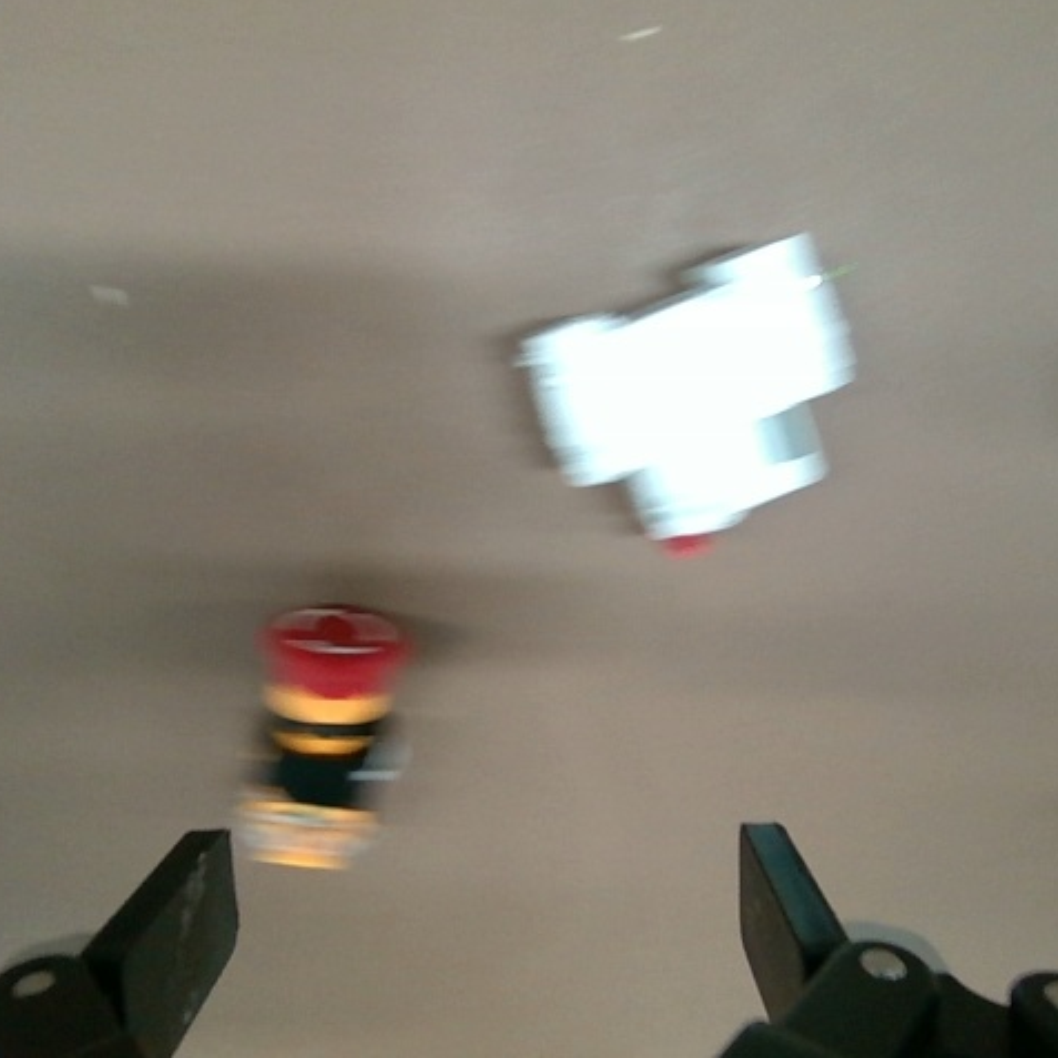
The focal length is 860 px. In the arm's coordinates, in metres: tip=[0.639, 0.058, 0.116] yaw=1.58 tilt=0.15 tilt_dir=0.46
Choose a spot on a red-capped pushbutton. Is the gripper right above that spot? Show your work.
Red-capped pushbutton: at (338, 652)
Spot straight below the gripper: (480, 619)
Offset right in the image: about -0.041 m
Offset up in the image: about 0.002 m
Image right, in the arm's axes = (cos(yaw), sin(yaw)) = (cos(1.58), sin(1.58)) = (-0.009, 1.000)
Image up, in the arm's axes = (-sin(yaw), cos(yaw)) = (-1.000, -0.009)
Move = offset right * image right + offset up * image up = -0.041 * (-0.009, 1.000) + 0.002 * (-1.000, -0.009) = (-0.002, -0.041) m
New position = tip + move = (0.639, 0.058) + (-0.002, -0.041) = (0.637, 0.017) m
Distance to move = sqrt((-0.002)^2 + (-0.041)^2) = 0.041 m
Lined up (within 0.02 m)? 0.041 >= 0.02, so no
